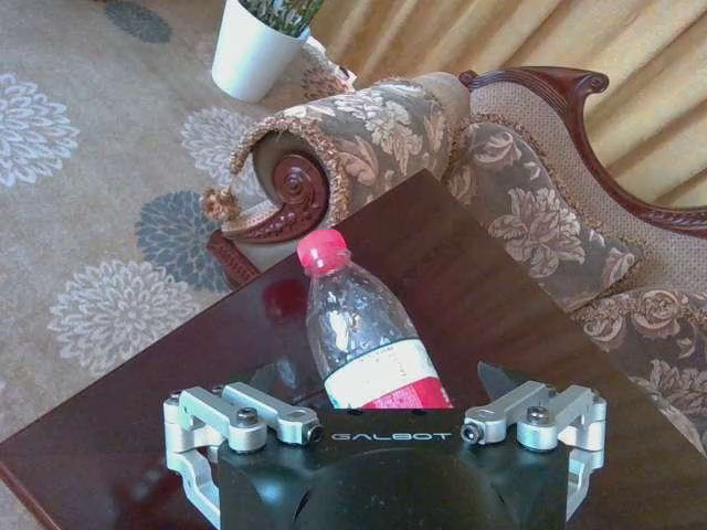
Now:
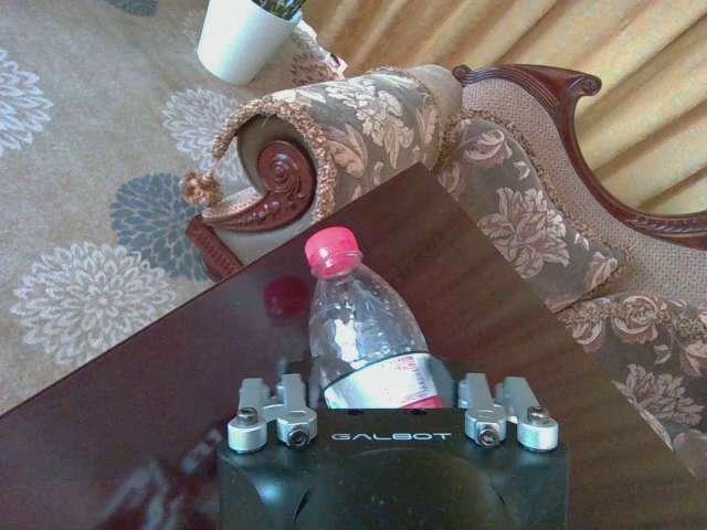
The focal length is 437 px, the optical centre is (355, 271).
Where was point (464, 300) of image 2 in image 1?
[470, 297]
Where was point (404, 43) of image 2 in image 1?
[411, 52]
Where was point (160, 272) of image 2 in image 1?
[184, 285]
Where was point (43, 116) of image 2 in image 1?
[71, 143]
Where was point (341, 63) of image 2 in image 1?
[351, 75]
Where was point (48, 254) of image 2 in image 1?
[79, 273]
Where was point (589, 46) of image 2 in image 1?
[596, 44]
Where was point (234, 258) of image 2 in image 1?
[254, 269]
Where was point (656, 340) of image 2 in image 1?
[679, 334]
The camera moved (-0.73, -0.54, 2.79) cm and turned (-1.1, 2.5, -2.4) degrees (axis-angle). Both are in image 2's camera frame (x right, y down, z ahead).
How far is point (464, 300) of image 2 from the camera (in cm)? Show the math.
Match in image 1: (470, 297)
Lens distortion: small
Corrected for the turn = (470, 297) rotated by (1.1, -2.5, 2.4) degrees = (449, 293)
Disparity in x = 449 - 464 = -15 px
Pixels from centre = 449 - 355 = 94 px
Depth = (focal length * move right - pixels from centre * move ahead) / disparity = (437 * (-0.73) - 94 * 2.79) / (-15) = (-319.01 - 262.26) / (-15) = -581.27 / (-15) = 38.8 cm
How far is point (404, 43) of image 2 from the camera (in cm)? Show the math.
Match in image 1: (411, 52)
Lens distortion: small
Corrected for the turn = (411, 52) rotated by (1.1, -2.5, 2.4) degrees = (401, 45)
Disparity in x = 401 - 404 = -3 px, too small to triangulate
Depth ~ 205.6 cm
